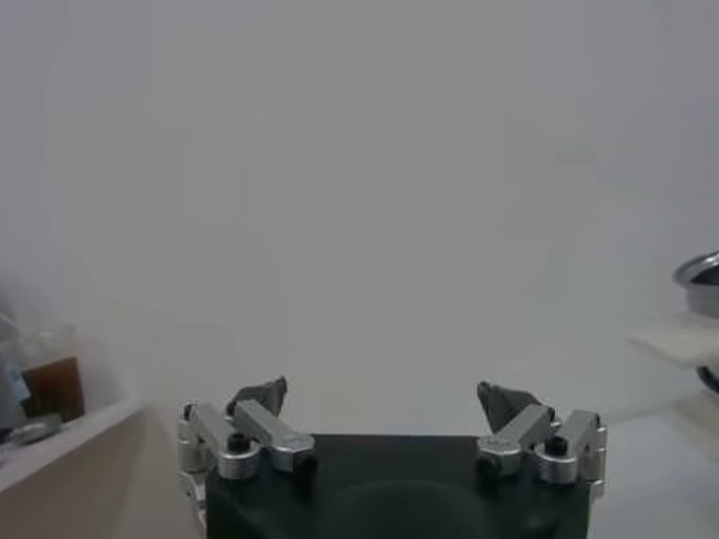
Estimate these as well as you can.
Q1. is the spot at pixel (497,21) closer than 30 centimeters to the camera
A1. no

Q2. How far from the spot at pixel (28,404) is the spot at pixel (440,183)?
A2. about 610 millimeters

